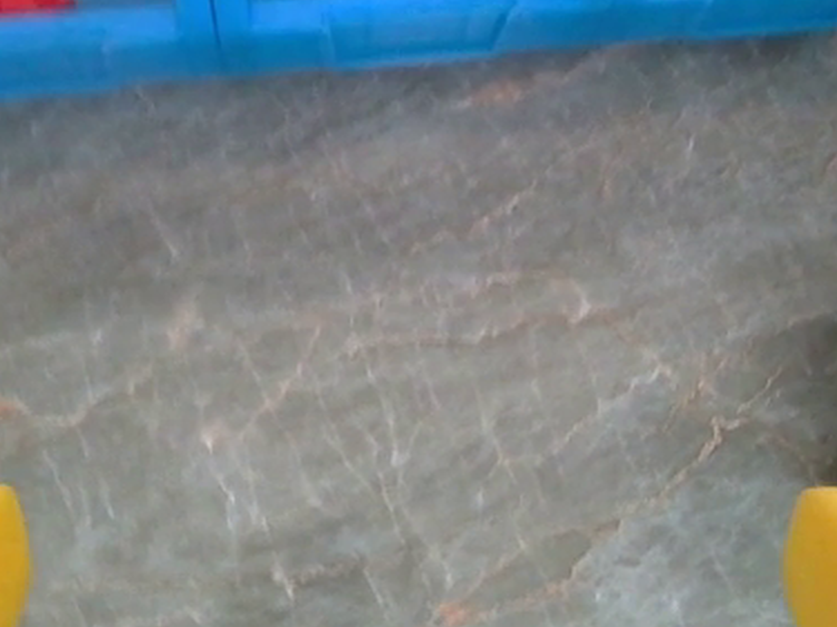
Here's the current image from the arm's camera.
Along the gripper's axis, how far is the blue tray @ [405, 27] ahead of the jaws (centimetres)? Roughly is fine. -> 27 centimetres
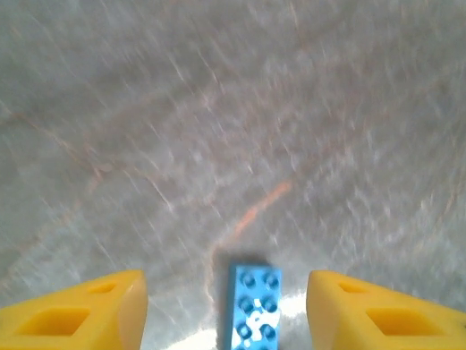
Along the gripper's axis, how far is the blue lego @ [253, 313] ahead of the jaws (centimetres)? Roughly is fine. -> 9 centimetres
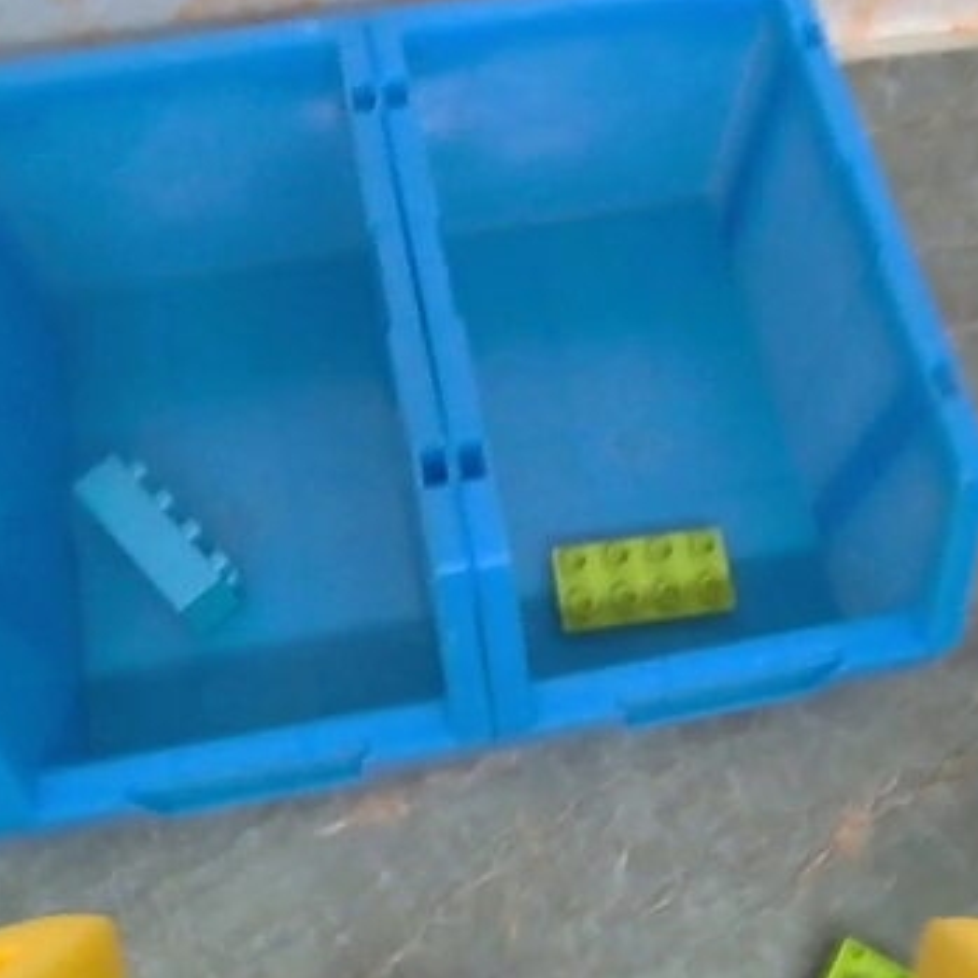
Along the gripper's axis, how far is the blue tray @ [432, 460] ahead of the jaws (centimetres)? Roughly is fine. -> 22 centimetres
